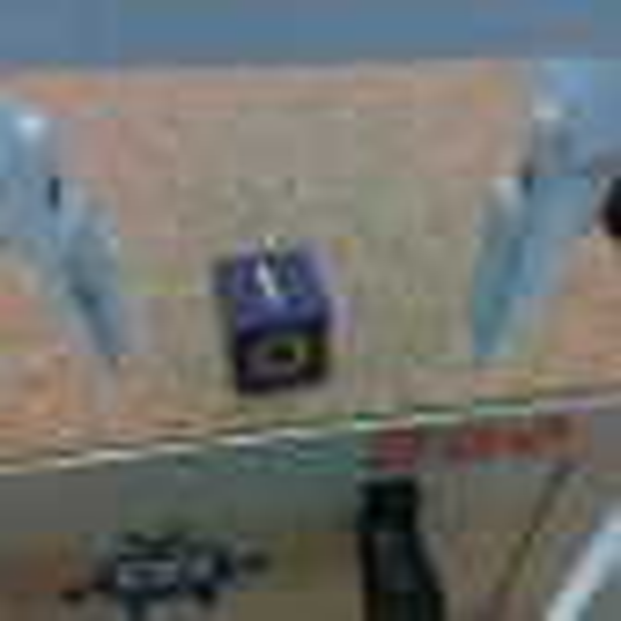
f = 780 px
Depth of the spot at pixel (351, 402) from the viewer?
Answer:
0.280 metres, roughly.
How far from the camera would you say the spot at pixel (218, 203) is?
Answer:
That's 0.352 metres.
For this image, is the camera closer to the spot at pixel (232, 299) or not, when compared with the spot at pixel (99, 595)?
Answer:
Yes.
